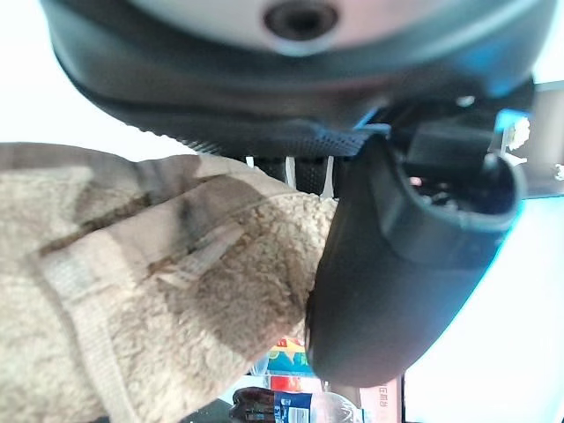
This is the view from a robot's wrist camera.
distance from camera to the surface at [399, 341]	8 centimetres
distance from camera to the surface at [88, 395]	8 centimetres
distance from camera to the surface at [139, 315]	9 centimetres
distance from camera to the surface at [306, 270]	10 centimetres
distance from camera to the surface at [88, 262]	9 centimetres
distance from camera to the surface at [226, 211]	11 centimetres
